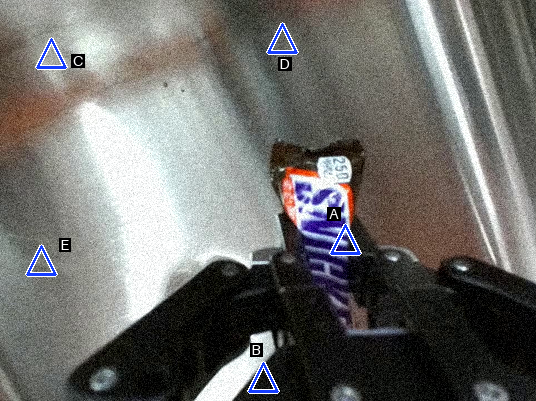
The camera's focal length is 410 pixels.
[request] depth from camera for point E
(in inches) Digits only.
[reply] 10.4
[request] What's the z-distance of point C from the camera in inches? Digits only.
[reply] 9.1
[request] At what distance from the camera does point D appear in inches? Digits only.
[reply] 8.8
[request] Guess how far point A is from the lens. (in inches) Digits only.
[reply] 5.9
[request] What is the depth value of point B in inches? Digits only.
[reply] 3.4
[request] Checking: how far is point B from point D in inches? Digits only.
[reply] 7.4
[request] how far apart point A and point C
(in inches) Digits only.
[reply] 7.9
